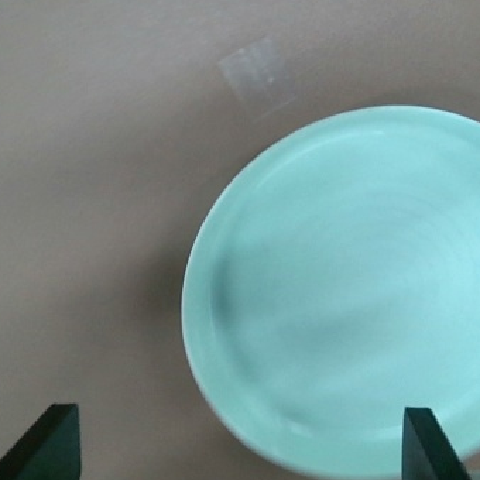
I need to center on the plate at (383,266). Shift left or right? Right
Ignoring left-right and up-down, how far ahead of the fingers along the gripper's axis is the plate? 103 mm
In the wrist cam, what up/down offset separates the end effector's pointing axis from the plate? 27 mm up
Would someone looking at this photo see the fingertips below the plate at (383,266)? Yes
